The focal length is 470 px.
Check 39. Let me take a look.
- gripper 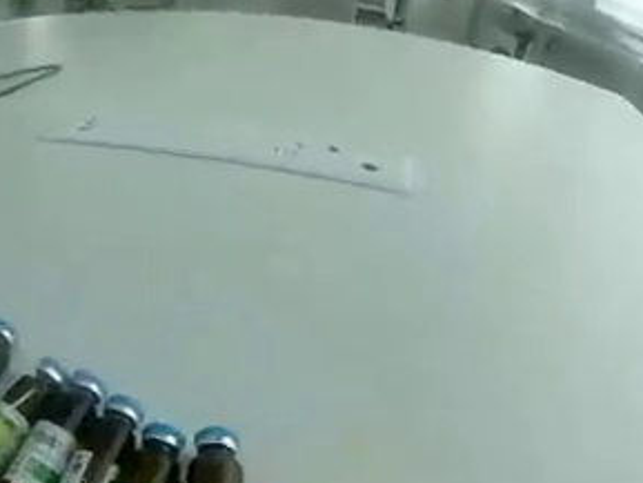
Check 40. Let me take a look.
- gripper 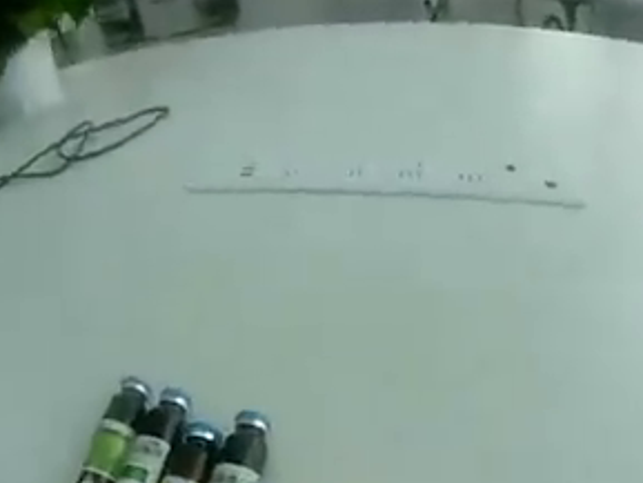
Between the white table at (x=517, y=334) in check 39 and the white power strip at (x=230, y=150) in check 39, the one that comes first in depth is the white table.
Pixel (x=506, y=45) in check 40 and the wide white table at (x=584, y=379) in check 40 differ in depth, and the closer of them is the wide white table at (x=584, y=379) in check 40.
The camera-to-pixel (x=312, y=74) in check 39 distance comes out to 19.9 inches.
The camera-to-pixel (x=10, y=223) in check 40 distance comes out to 14.2 inches.
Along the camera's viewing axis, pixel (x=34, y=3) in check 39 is 128.7 inches out.
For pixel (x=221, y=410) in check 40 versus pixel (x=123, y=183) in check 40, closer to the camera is pixel (x=221, y=410) in check 40.
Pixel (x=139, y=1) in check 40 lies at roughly 158.2 inches from the camera.
